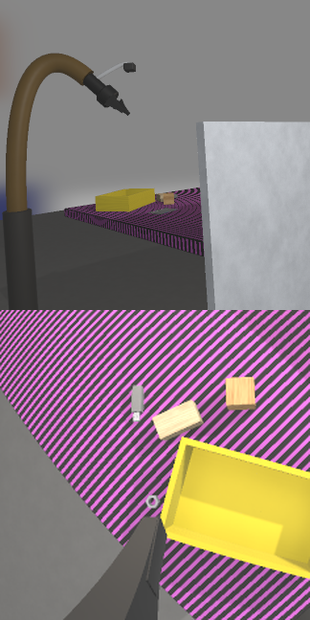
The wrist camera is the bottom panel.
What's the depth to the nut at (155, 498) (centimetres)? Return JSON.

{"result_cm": 47.1}

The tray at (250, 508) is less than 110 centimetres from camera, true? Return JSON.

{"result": true}

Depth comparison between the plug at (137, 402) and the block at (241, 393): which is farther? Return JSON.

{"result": "plug"}

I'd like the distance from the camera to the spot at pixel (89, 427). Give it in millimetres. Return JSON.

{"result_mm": 514}

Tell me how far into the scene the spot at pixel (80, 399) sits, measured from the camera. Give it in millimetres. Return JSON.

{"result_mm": 521}

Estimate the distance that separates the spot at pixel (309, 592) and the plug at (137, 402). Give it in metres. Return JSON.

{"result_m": 0.350}

